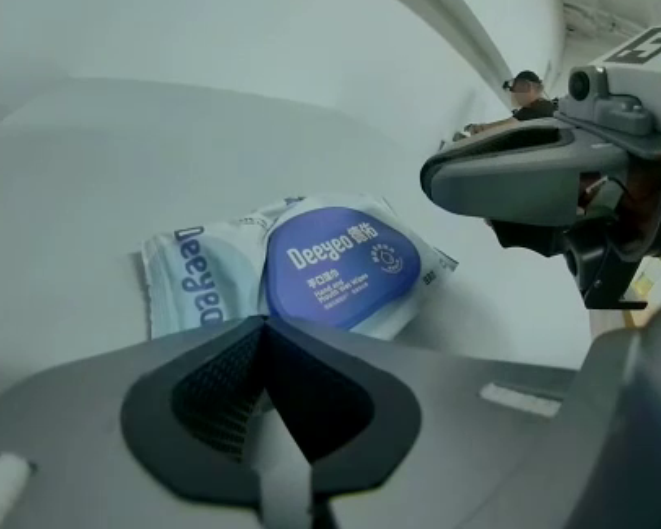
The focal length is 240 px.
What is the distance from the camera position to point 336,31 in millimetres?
638

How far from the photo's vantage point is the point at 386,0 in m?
0.64

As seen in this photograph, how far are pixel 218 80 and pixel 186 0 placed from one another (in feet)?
0.85

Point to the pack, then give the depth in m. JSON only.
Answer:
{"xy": [183, 284], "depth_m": 0.114}

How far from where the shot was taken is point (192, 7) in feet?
1.13

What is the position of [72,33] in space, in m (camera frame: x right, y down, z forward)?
(-0.605, -0.535, 0.200)

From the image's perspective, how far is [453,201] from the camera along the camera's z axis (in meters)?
0.12

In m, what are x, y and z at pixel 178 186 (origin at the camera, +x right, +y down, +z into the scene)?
(-0.134, -0.065, 0.181)

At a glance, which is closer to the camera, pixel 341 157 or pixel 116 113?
pixel 116 113

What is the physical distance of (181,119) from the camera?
0.955ft

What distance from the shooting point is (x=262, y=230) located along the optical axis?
0.14 meters

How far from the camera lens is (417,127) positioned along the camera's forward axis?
133.5 cm

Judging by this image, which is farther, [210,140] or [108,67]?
[108,67]

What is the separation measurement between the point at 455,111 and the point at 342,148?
5.047 ft

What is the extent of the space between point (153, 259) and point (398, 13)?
4.083ft

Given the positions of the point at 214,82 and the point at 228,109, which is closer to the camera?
the point at 228,109

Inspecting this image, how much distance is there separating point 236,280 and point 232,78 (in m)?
0.77

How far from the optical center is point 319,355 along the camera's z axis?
0.09 m
